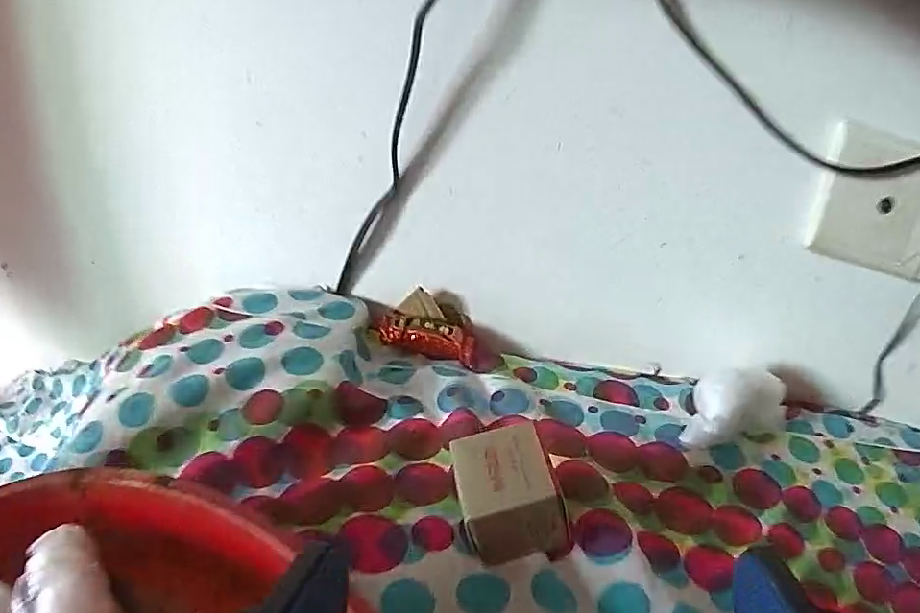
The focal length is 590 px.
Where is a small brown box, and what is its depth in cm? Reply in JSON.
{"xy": [509, 495], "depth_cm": 24.7}
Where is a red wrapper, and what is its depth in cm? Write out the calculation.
Position in the image: (428, 326)
Edge pixels: (375, 325), (476, 347)
Size in pixels = √((476 − 375)² + (347 − 325)²) = 103 px
Real size ≈ 7.0 cm
Distance from the camera = focal length × real size ÷ size in pixels = 590 × 7.0 ÷ 103 = 40.1 cm
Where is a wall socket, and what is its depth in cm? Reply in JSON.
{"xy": [883, 212], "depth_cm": 30.6}
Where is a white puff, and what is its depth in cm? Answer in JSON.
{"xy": [730, 399], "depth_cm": 33.5}
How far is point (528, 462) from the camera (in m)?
0.256
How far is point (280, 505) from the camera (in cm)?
27.8
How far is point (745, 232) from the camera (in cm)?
33.8
